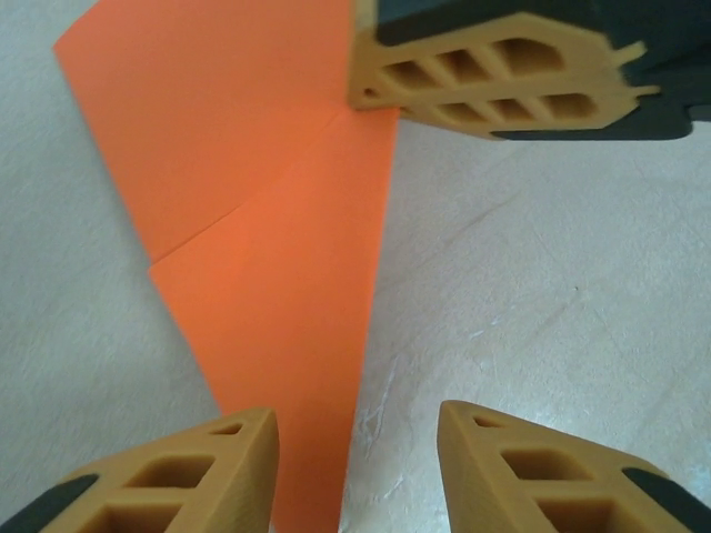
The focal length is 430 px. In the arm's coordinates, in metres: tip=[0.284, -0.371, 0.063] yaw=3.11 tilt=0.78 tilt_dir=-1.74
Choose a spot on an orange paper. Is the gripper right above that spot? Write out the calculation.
Orange paper: pixel (196, 161)
Going straight down, the gripper lands at: (334, 415)
Gap right in the picture: about -0.050 m
Gap up in the picture: about 0.078 m
Picture right, in the arm's axes = (cos(yaw), sin(yaw)) = (cos(3.11), sin(3.11)) = (-1.000, 0.032)
Picture up, in the arm's axes = (-sin(yaw), cos(yaw)) = (-0.032, -1.000)
Move = gap right * picture right + gap up * picture up = -0.050 * (-1.000, 0.032) + 0.078 * (-0.032, -1.000) = (0.048, -0.080) m
Target = tip + move = (0.284, -0.371) + (0.048, -0.080) = (0.332, -0.451) m
Distance to move = sqrt(0.048^2 + (-0.080)^2) = 0.093 m
Lined up (within 0.02 m)? 0.093 >= 0.02, so no
